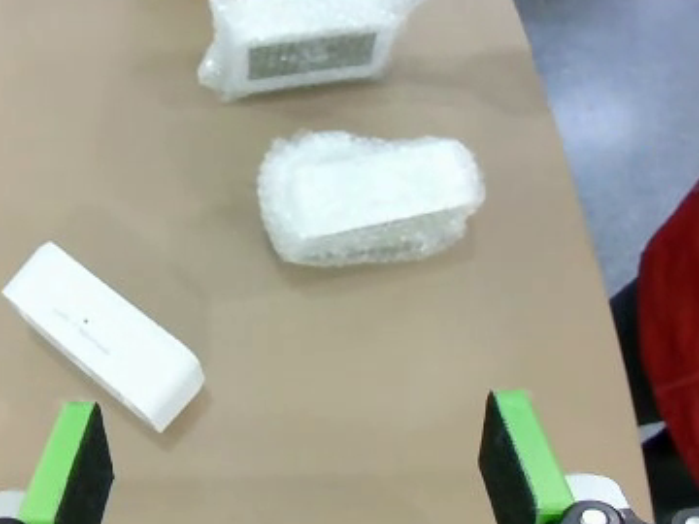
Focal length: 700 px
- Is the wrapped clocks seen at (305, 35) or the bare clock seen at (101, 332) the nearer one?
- the bare clock
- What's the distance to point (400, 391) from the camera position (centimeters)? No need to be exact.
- 49 cm
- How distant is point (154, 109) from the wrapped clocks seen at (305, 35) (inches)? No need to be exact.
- 6 in
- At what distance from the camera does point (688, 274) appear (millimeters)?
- 603 mm
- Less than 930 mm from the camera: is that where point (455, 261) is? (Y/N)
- Y
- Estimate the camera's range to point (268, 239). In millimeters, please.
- 534 mm
